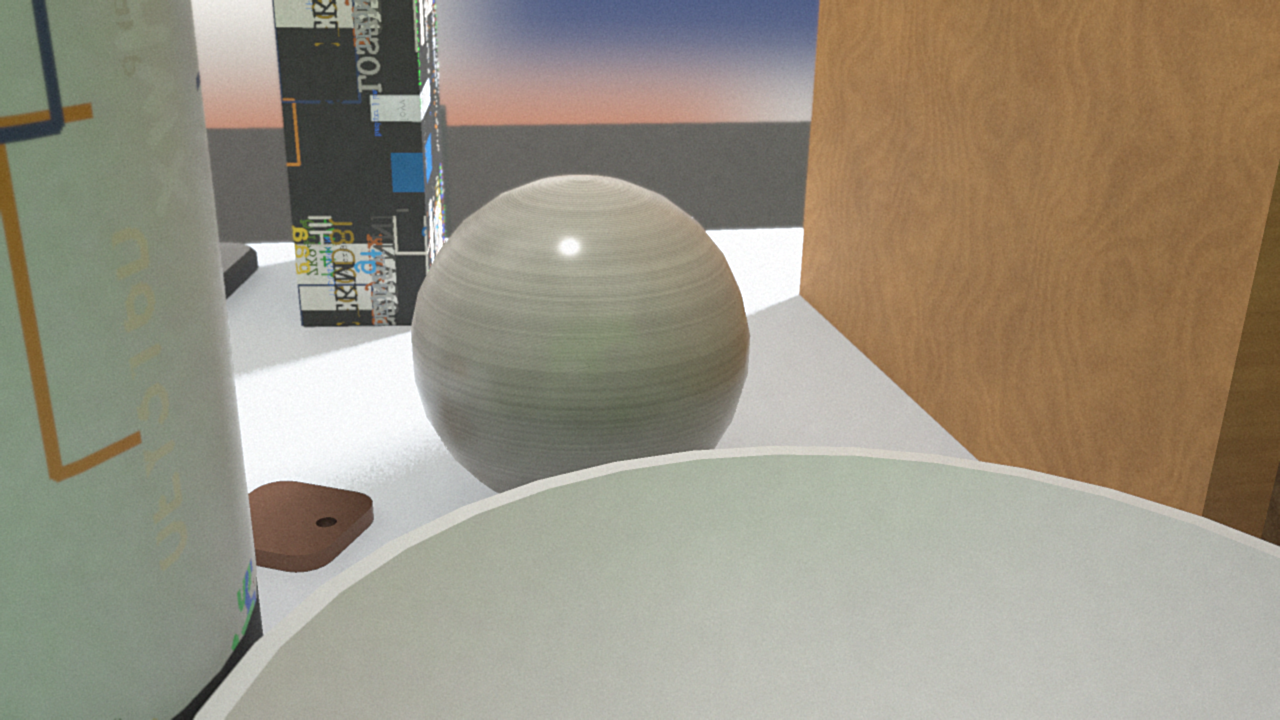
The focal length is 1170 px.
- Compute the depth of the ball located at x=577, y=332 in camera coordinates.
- 19.9 cm
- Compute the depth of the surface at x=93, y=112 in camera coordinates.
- 9.4 cm
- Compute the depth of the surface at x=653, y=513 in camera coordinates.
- 17.0 cm
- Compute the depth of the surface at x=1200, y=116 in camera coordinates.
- 18.5 cm
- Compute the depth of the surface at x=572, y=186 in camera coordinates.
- 21.6 cm
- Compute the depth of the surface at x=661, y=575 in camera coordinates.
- 16.9 cm
